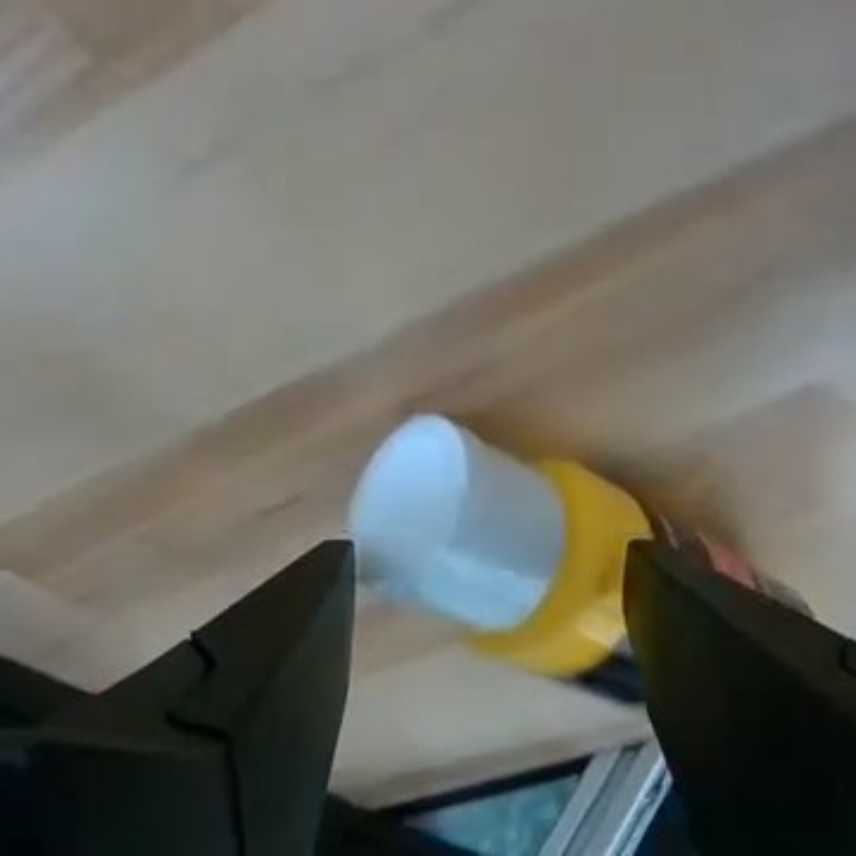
the white cap alignment move from the tool axis	6 mm left, 8 mm up
